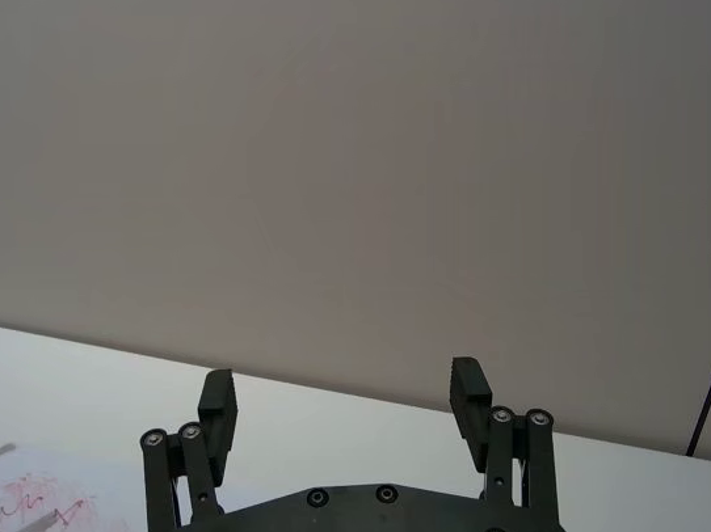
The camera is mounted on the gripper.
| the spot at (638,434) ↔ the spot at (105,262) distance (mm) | 474 |
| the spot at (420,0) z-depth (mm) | 324 |
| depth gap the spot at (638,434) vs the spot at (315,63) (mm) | 73 |
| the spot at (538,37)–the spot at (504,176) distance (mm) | 92 |
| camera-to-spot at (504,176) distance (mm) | 365 |
